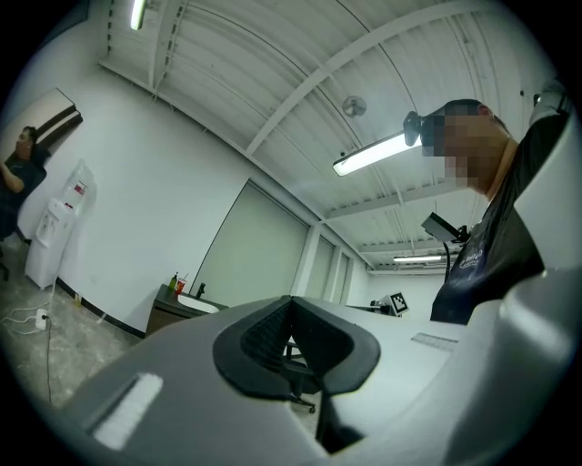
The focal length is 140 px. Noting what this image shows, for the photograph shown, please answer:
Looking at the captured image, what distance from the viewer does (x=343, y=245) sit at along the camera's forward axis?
3442mm

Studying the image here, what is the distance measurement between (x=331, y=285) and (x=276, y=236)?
178.5 cm

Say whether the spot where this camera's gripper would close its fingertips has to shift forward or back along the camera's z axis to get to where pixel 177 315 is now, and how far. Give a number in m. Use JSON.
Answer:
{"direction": "forward", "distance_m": 0.672}

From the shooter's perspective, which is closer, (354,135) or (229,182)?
(354,135)

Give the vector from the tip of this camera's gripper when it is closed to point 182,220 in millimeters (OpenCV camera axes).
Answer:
(-1223, -175, 1201)

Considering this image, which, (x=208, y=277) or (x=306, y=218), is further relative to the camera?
(x=306, y=218)

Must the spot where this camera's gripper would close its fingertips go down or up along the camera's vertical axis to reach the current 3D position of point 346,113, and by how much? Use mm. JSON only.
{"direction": "up", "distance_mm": 1011}

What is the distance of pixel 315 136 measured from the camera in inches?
58.48

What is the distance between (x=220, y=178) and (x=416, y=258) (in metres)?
4.36

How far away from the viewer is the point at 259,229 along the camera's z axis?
2135mm

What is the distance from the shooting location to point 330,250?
11.004 ft

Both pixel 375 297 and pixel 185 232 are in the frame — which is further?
pixel 375 297

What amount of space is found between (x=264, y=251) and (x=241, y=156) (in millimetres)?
1537

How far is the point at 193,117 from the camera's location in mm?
1301

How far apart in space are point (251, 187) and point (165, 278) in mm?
1723

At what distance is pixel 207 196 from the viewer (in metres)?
1.53

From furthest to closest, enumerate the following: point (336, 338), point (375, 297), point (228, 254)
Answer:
1. point (375, 297)
2. point (228, 254)
3. point (336, 338)

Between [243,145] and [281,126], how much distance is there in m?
0.61

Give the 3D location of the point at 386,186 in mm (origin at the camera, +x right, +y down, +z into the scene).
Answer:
(1437, -677, 1744)

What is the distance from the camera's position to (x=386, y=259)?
3.96m

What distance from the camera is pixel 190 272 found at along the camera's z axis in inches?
51.25

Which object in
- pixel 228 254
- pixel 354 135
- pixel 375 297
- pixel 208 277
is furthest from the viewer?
pixel 375 297

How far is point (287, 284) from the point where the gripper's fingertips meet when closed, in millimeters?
2414

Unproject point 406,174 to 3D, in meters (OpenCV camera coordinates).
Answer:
(1.571, -0.773, 1.442)

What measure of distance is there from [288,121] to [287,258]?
209.3cm

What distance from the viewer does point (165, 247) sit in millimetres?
1159

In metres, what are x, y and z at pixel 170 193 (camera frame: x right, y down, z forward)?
(-1.360, -0.433, 1.237)
